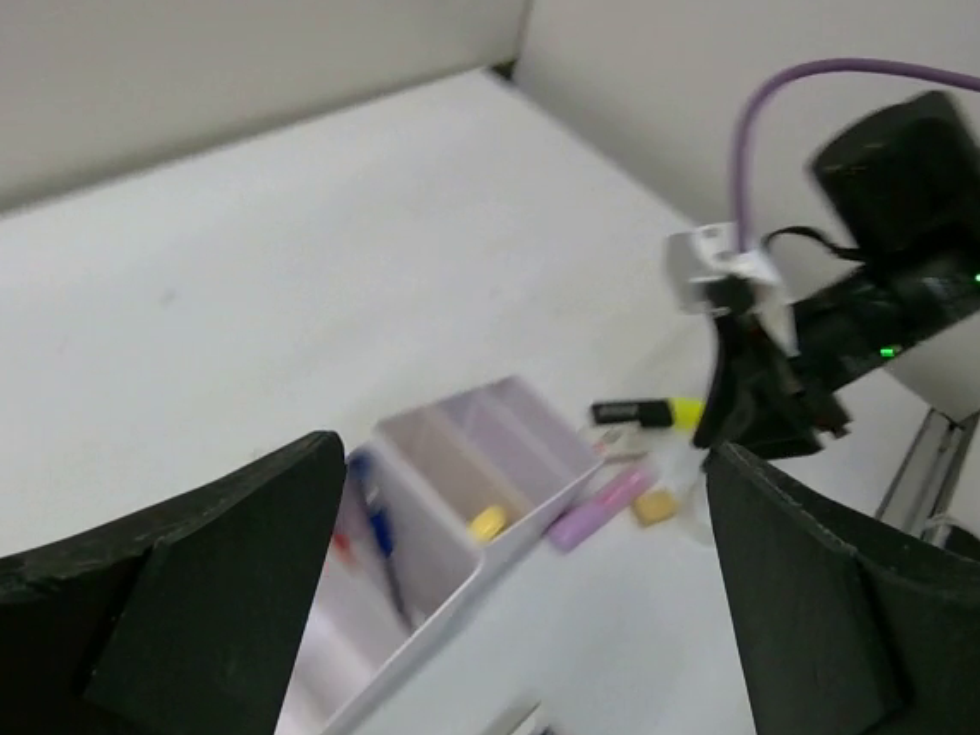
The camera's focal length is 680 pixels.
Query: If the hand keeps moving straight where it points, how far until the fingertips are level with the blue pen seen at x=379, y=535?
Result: around 9.1 cm
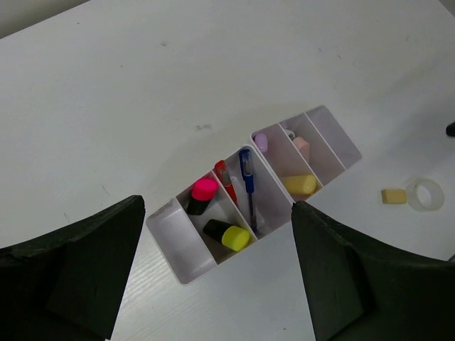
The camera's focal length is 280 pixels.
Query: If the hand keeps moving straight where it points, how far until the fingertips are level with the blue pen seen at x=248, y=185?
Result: around 12.3 cm
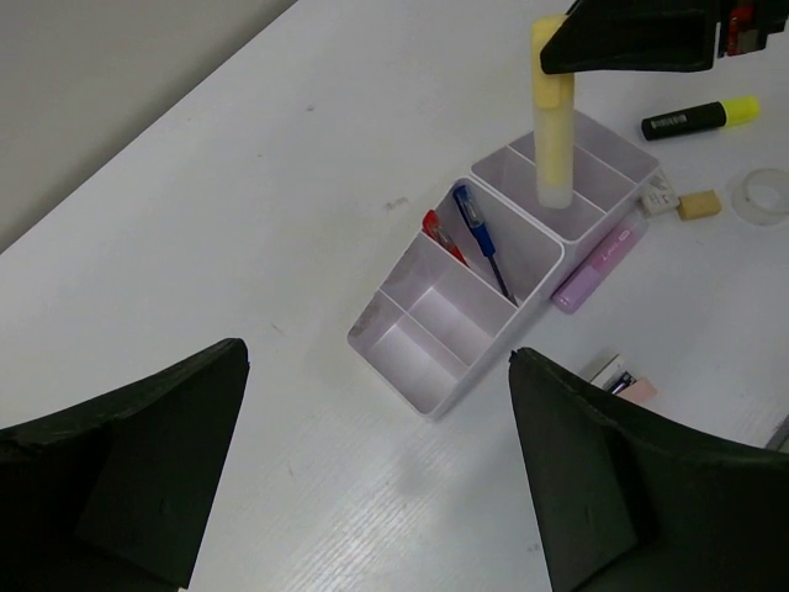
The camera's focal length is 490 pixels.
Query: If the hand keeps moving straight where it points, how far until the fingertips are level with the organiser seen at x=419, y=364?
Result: around 15.2 cm
